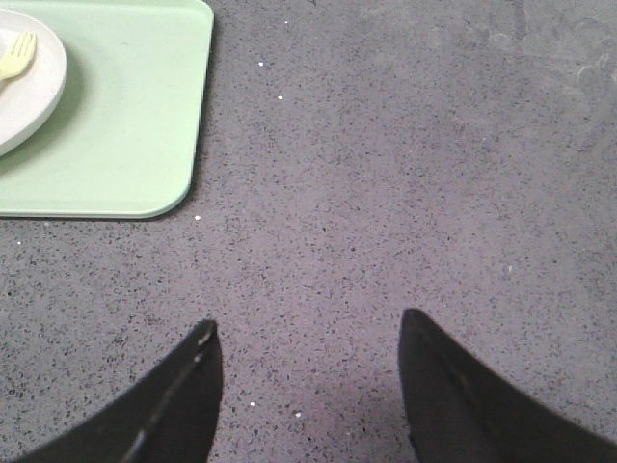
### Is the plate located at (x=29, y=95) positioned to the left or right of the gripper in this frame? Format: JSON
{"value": "left"}

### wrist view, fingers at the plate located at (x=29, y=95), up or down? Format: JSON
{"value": "up"}

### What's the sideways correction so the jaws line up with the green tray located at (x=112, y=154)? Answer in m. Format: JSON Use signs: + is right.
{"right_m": -0.159}

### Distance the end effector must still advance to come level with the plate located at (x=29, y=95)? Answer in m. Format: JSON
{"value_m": 0.322}

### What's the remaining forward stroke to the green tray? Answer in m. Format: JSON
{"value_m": 0.276}

